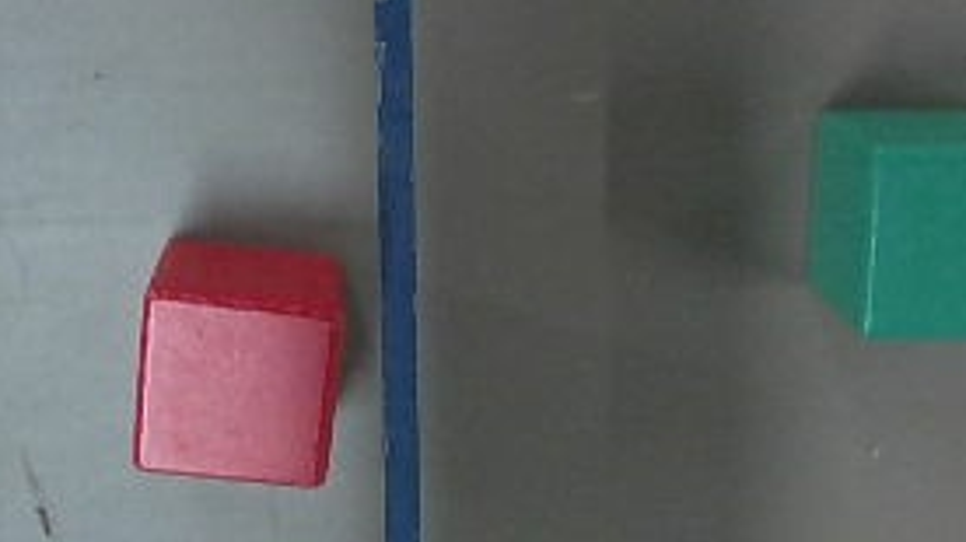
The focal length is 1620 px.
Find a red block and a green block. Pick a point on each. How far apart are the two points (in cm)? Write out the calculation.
Red block: at (243, 326), depth ≈ 39.8 cm
Green block: at (943, 204), depth ≈ 38.6 cm
Gap in the image plane ≈ 17.0 cm
Depth gap = 39.8 − 38.6 = 1.2 cm
Distance = √(gap in the image plane² + depth gap²) = √(17.0² + 1.2²) = 17.0 cm
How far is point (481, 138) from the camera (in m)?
0.435
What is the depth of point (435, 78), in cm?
43.1
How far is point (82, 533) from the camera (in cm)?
46.9
